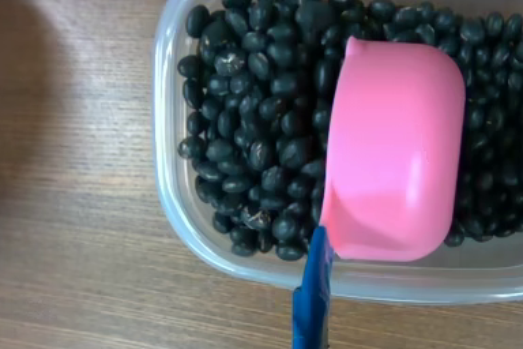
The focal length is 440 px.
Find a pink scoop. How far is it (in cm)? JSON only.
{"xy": [398, 97], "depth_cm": 12.5}
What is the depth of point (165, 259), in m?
0.246
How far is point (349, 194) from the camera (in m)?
0.128
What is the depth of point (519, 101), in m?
0.170
